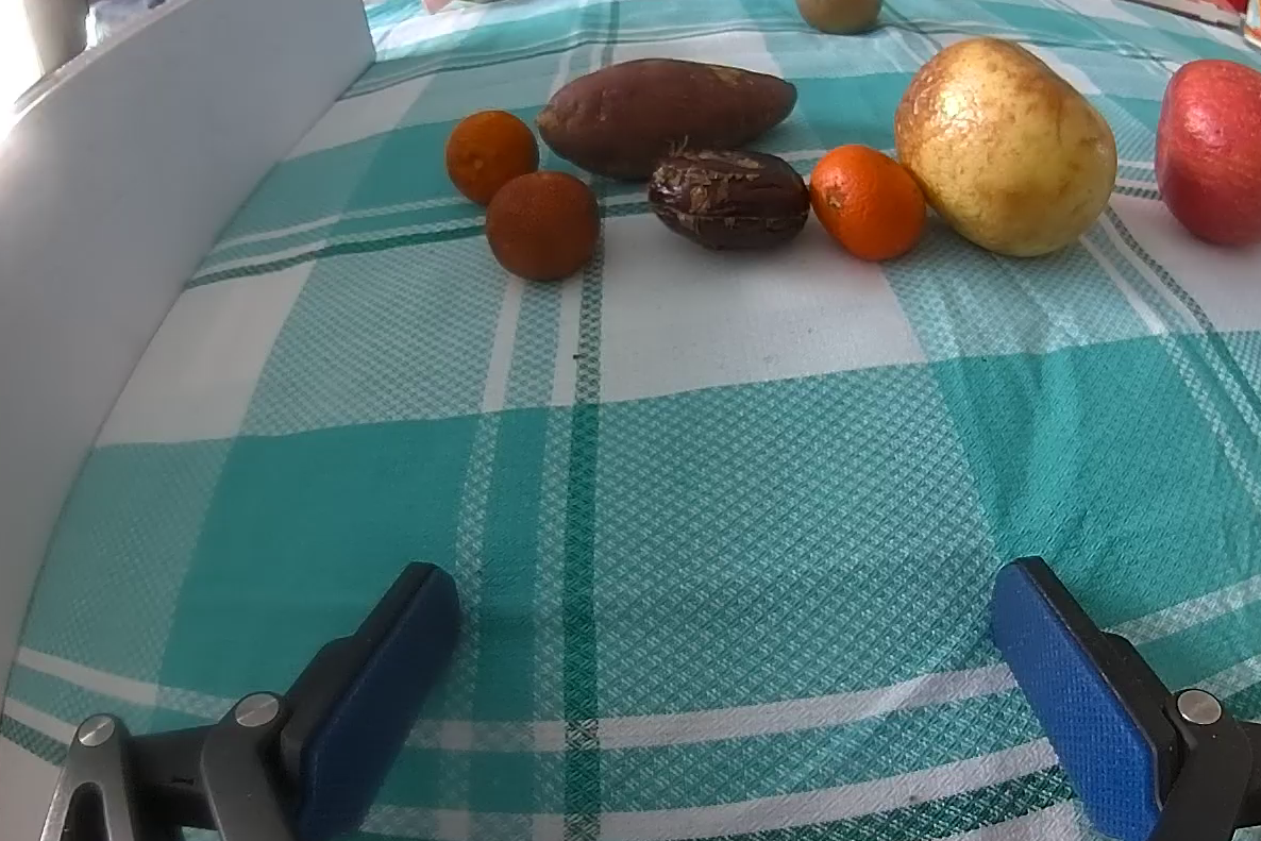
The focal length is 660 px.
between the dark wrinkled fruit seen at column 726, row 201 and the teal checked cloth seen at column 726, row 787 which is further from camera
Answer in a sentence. In terms of distance to the camera, between the dark wrinkled fruit seen at column 726, row 201 and the teal checked cloth seen at column 726, row 787 the larger belongs to the dark wrinkled fruit.
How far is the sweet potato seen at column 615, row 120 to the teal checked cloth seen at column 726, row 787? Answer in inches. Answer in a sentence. The distance from the sweet potato seen at column 615, row 120 to the teal checked cloth seen at column 726, row 787 is 7.0 in.
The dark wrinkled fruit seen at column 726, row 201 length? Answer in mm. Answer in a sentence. A ruler laid along the dark wrinkled fruit seen at column 726, row 201 would read about 43 mm.
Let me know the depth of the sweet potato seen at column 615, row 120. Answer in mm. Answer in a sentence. Measured from the camera, the sweet potato seen at column 615, row 120 is 189 mm away.
